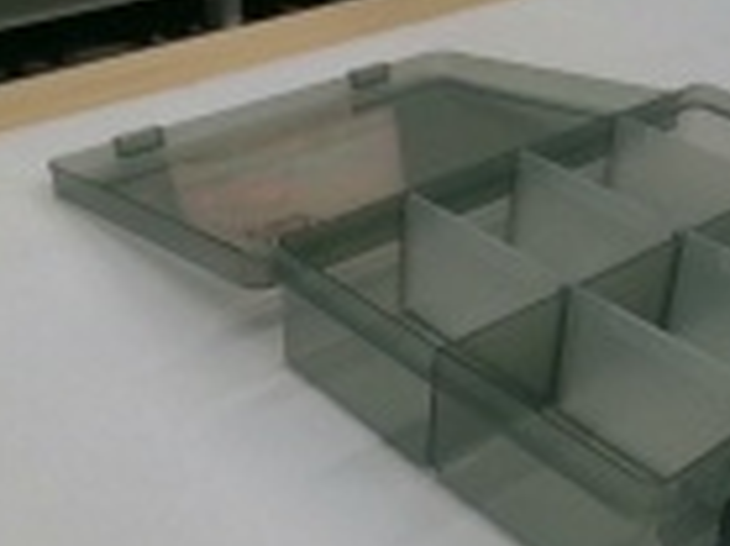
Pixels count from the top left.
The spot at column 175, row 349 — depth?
Close to 34.1 cm.

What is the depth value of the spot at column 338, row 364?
Looks like 31.5 cm.

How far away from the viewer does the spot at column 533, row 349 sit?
Maybe 30.1 cm.

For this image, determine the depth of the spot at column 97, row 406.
Somewhere near 31.6 cm.

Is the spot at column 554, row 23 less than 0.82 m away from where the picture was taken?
yes

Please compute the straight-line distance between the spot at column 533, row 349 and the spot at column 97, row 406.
roughly 12.1 cm

